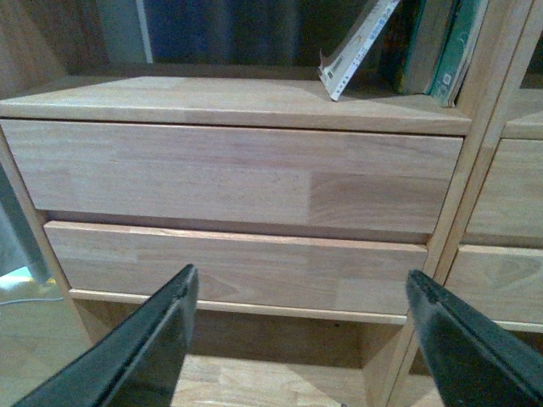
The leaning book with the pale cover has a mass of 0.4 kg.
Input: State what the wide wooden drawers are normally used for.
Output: Storing things
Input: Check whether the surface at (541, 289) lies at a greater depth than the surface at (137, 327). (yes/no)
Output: Yes.
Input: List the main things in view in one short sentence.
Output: A light wooden shelf unit with wide drawers, a few books on top, and two dark gripper fingers in the foreground.
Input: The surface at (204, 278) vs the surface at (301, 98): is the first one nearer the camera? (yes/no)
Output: No.
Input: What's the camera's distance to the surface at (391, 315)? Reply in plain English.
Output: The surface at (391, 315) appears at a camera distance of 20.7 in.
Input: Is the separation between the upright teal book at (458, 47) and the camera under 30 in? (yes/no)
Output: Yes.
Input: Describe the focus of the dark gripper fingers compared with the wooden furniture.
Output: Fingers blurry, furniture sharper
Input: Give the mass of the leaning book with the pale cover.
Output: 0.4 kg
